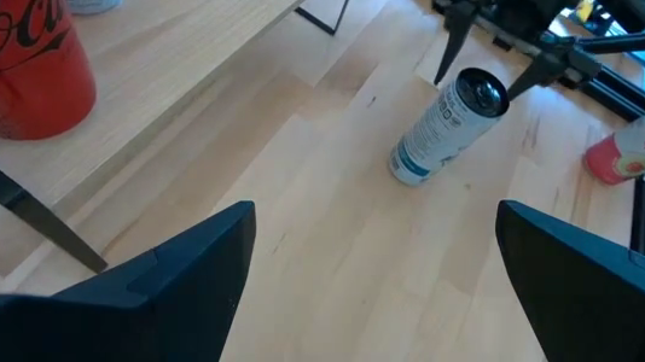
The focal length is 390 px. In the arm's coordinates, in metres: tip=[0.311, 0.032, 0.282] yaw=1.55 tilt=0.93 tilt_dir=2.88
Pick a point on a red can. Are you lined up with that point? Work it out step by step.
Red can: at (19, 77)
Going straight down, the gripper lands at: (249, 333)
Gap right in the picture ≈ -0.143 m
Gap up in the picture ≈ 0.085 m
Picture right, in the arm's axes = (cos(yaw), sin(yaw)) = (cos(1.55), sin(1.55)) = (0.021, 1.000)
Picture up, in the arm's axes = (-sin(yaw), cos(yaw)) = (-1.000, 0.021)
Move = gap right · picture right + gap up · picture up = -0.143 · (0.021, 1.000) + 0.085 · (-1.000, 0.021) = (-0.088, -0.141) m
Goal = tip + move = (0.311, 0.032) + (-0.088, -0.141) = (0.223, -0.109) m
Length of the move = √((-0.088)² + (-0.141)²) = 0.166 m
Lined up (within 0.02 m)? 0.166 ≥ 0.02, so no
